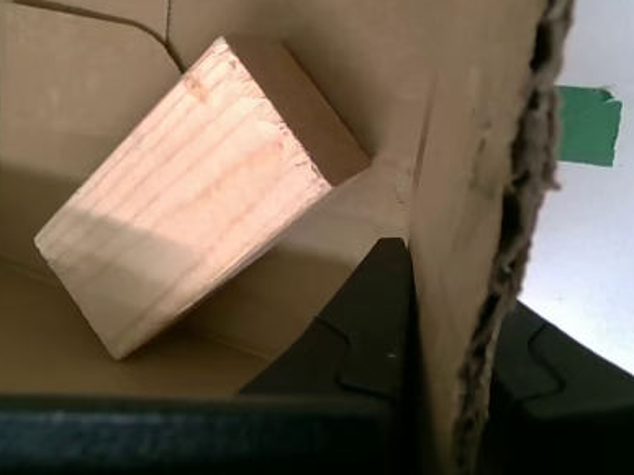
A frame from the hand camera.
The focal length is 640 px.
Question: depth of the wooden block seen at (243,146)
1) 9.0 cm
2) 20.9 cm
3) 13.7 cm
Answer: 2

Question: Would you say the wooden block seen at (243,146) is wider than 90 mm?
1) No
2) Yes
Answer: 1

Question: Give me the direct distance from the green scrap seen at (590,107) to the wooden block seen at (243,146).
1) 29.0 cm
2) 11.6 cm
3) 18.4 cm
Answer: 2

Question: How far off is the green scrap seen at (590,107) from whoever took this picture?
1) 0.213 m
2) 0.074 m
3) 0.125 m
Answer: 1

